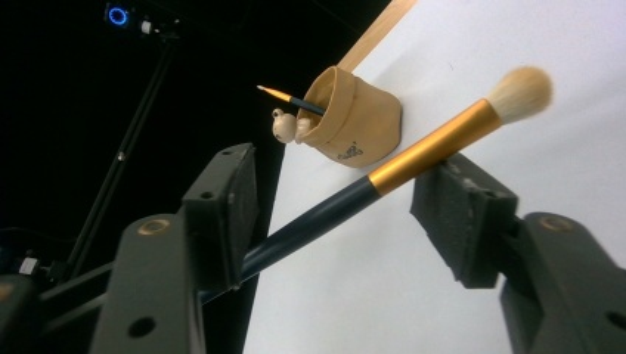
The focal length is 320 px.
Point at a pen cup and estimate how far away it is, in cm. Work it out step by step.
Pixel: (353, 134)
Edge pixels: (331, 159), (369, 84)
Span in pixels = √((369 - 331)² + (159 - 84)²) = 84 px
Actual span ≈ 7.7 cm
Distance = focal length · actual span / span in pixels = 320 · 7.7 / 84 = 29.3 cm
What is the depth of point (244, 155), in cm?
9.5
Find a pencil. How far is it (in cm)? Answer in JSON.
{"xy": [298, 102], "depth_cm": 31.7}
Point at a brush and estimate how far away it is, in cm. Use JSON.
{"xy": [518, 99], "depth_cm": 8.9}
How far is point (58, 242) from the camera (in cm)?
97.3
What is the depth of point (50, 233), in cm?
96.9
